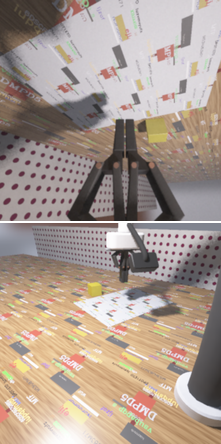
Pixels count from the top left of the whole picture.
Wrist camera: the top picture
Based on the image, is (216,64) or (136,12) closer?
(136,12)

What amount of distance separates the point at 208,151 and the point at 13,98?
0.62 metres

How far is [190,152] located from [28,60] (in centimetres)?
55.5

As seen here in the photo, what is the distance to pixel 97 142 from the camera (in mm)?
369

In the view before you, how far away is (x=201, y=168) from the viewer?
591mm

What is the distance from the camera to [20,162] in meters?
0.46

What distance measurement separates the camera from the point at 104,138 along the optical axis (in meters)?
0.34

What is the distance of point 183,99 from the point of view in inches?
7.47

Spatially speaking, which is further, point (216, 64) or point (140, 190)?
point (140, 190)

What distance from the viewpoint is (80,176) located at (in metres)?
0.61

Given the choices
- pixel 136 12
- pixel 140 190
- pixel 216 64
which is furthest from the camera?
pixel 140 190

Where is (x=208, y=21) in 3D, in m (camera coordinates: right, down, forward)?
(0.107, -0.098, 0.103)

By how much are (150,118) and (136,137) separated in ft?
0.34

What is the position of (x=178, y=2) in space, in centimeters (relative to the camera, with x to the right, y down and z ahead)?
(6.7, -10.7, 9.8)

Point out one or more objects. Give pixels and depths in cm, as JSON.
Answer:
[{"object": "cube", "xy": [156, 130], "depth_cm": 22.4}]

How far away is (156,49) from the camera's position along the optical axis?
132 millimetres

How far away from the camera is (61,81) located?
0.19 m

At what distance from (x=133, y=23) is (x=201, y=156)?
578 mm
